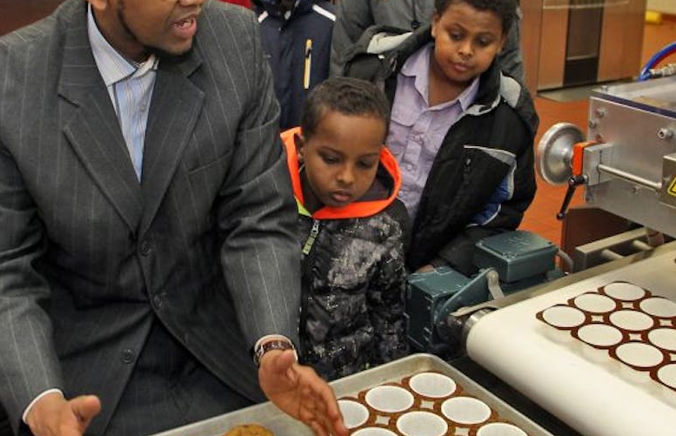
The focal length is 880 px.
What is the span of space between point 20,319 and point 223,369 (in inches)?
15.6

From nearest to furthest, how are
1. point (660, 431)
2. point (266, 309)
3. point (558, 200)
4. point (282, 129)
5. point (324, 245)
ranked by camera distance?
point (660, 431) → point (266, 309) → point (324, 245) → point (282, 129) → point (558, 200)

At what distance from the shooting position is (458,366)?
1678mm

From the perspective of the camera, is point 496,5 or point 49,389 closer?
point 49,389

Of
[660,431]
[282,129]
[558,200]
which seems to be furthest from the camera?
[558,200]

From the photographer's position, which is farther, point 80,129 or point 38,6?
point 38,6

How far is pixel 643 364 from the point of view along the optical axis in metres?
1.41

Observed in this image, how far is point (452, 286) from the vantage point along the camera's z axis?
5.78 ft

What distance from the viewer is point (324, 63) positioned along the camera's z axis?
11.8 ft

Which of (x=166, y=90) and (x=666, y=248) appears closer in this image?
(x=166, y=90)

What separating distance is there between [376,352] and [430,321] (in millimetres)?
243

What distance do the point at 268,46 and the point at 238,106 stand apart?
212 cm

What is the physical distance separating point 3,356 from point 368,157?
84 centimetres

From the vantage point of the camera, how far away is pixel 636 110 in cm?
155

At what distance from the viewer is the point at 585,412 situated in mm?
1340

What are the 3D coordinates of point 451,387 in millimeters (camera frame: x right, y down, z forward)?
(192, 286, 1474)

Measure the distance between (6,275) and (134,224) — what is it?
214mm

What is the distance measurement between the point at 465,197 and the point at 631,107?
0.61 m

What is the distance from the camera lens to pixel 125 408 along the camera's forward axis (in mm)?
1590

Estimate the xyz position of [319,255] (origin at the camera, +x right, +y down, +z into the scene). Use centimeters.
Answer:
(-4, 8, 190)

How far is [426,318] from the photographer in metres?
1.76

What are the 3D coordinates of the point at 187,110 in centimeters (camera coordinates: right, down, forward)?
(-26, -18, 152)

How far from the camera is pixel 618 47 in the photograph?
25.9ft
